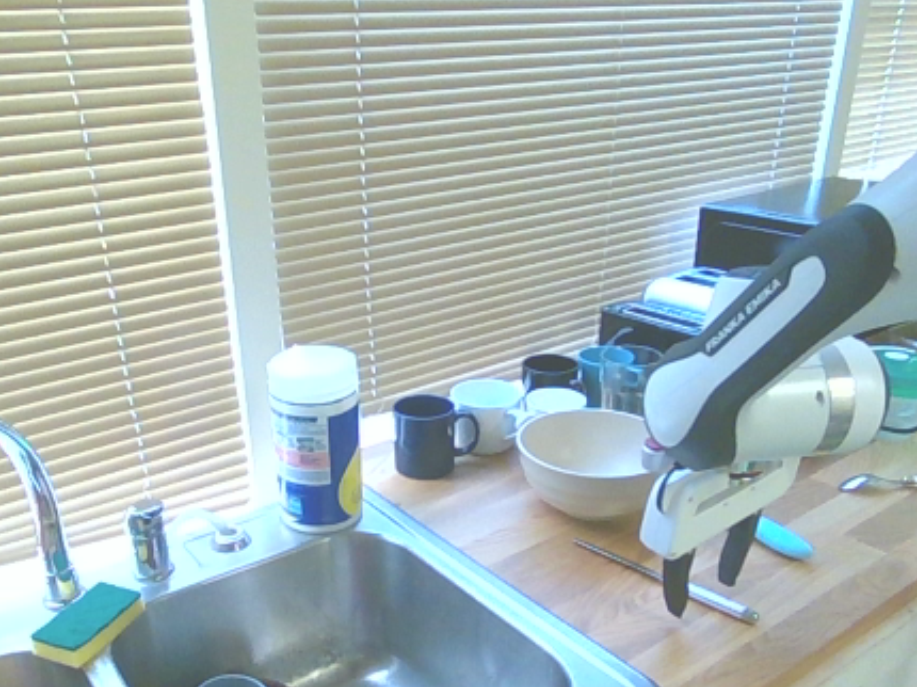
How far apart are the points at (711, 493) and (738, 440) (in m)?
0.165
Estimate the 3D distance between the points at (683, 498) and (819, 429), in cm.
14.1
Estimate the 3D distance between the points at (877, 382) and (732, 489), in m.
0.193
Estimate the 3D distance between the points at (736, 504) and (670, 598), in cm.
11.5
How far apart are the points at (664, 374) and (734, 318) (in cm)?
8.3
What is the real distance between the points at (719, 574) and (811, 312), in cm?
45.9
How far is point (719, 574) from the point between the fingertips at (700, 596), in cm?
4.1
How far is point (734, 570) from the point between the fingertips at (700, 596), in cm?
4.6
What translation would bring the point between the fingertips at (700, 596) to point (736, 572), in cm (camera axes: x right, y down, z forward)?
3.9, -2.4, 0.3
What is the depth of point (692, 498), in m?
0.751
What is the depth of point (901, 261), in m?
0.475
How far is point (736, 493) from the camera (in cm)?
79.6
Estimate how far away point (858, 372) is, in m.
0.629
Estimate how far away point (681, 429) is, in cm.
63.4
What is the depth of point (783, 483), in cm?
84.3
